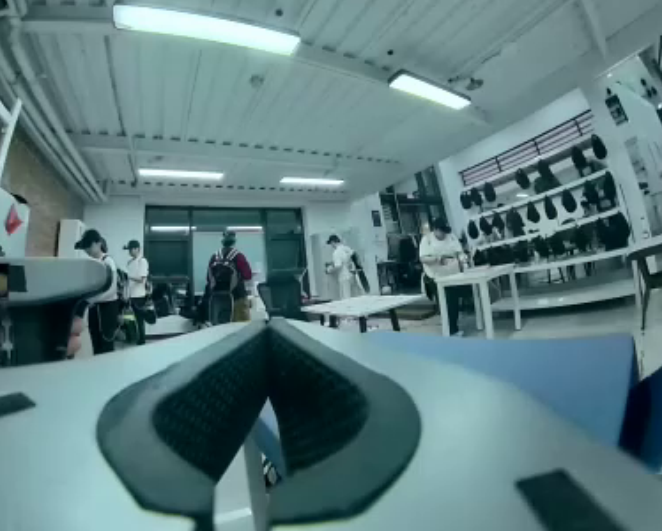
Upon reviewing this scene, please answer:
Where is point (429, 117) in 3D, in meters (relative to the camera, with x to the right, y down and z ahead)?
(1.528, -2.045, 3.491)

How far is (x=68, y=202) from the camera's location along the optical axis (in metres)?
2.898

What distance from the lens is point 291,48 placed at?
4.677 ft

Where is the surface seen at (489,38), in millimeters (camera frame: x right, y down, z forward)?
(1765, -2105, 1963)

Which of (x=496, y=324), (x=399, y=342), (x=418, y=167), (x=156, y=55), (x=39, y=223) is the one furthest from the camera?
(x=418, y=167)

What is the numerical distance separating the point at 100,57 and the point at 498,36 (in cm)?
389.2

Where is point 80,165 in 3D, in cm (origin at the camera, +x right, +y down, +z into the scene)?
(-322.0, -111.4, 232.9)

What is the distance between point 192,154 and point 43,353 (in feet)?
12.173

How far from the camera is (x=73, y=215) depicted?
3158 millimetres

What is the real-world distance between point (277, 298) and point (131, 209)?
3631mm

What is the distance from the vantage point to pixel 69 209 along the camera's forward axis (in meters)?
2.981

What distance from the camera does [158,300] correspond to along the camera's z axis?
4503 mm

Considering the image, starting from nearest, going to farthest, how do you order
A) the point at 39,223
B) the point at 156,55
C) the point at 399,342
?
1. the point at 399,342
2. the point at 156,55
3. the point at 39,223

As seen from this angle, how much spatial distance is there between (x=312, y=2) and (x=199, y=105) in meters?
1.695

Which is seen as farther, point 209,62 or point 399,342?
point 209,62

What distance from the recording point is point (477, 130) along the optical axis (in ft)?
12.955

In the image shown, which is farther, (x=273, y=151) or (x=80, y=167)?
(x=273, y=151)

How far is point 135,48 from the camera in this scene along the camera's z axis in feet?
4.320

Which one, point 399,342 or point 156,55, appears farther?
point 156,55

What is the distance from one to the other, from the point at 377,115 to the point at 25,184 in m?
4.492

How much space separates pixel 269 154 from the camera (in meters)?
3.744

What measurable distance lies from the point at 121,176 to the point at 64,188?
1.066 metres

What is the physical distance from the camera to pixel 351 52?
1.990m
